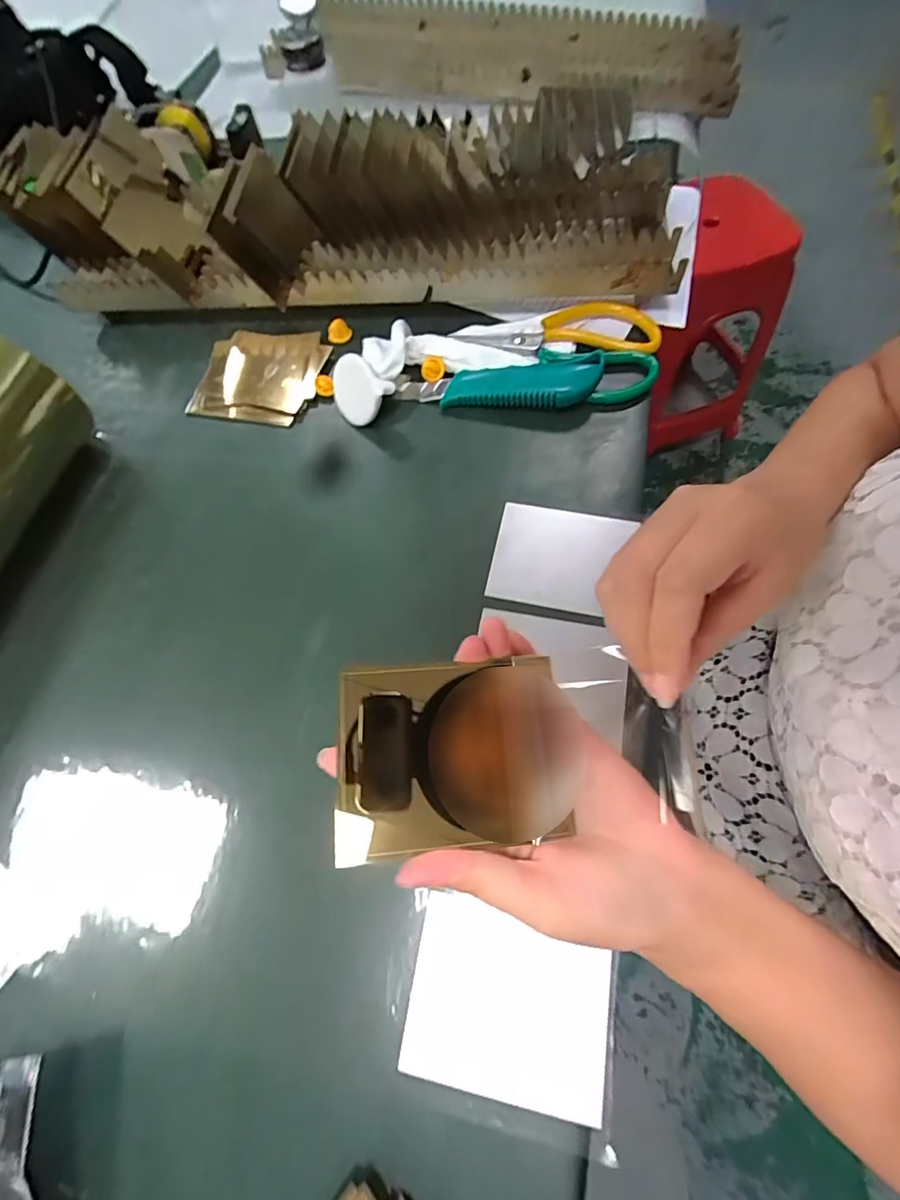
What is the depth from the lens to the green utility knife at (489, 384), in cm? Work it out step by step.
Opposite edges: (398, 396), (603, 360)
Real size across the view ≈ 17.1 cm
Apparent size = √((603 - 398)² + (396 - 360)²) = 208 px
Focal length ≈ 510 px
Distance from the camera = focal length · real size / apparent size = 510 · 17.1 / 208 = 41.9 cm
